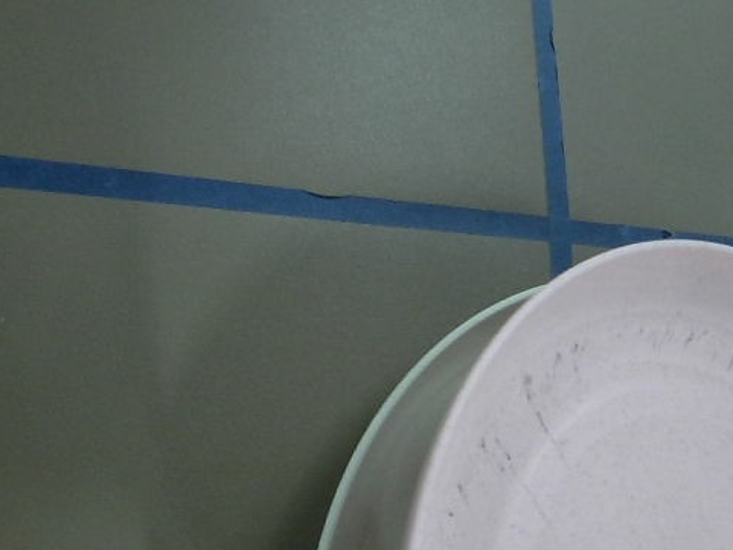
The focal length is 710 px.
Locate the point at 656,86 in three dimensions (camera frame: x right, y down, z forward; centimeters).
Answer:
(12.2, -8.0, 30.3)

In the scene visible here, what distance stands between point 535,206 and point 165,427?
0.156 metres

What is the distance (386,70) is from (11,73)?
0.126 metres

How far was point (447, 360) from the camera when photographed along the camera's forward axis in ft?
0.678

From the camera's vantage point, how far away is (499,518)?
199 mm

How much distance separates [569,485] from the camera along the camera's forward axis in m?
0.211

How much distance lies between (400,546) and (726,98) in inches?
9.97

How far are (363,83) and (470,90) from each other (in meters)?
0.043

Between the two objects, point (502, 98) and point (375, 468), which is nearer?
point (375, 468)

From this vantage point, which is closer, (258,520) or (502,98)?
(258,520)

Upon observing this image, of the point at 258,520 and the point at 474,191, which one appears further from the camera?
the point at 474,191

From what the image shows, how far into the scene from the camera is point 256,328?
22.6 cm

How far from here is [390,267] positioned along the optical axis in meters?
0.246

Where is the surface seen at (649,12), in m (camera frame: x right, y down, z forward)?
(0.123, -0.114, 0.310)

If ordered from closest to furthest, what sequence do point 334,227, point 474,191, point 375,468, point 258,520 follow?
1. point 375,468
2. point 258,520
3. point 334,227
4. point 474,191

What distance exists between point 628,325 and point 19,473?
0.601ft

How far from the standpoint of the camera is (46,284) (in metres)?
0.207

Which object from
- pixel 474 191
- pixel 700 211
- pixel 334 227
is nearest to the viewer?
pixel 334 227

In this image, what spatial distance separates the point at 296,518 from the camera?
8.60 inches

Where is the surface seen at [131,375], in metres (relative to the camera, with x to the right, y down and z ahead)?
(-0.070, 0.030, 0.210)

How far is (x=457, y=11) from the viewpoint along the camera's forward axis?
277mm

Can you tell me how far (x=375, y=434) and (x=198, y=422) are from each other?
0.055 meters

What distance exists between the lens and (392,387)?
0.236 m
